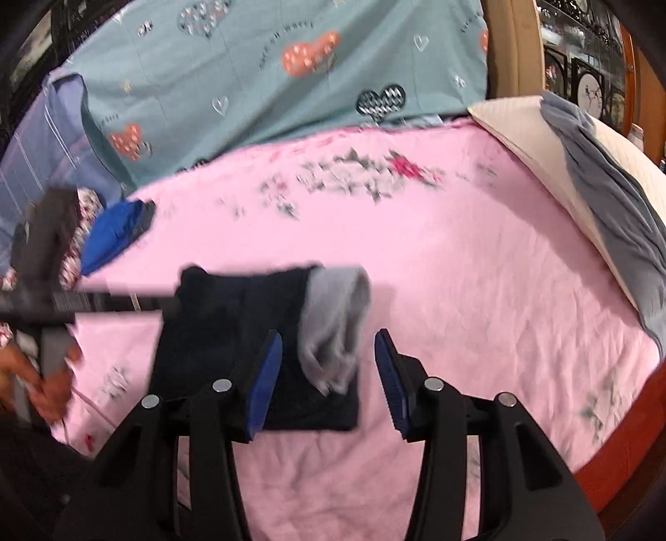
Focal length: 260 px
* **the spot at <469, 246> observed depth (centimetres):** 31.4
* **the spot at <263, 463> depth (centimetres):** 17.2
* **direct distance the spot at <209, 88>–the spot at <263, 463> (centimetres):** 76.2
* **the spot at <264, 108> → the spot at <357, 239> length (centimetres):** 46.0
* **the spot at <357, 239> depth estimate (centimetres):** 35.5
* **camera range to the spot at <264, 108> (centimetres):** 53.7
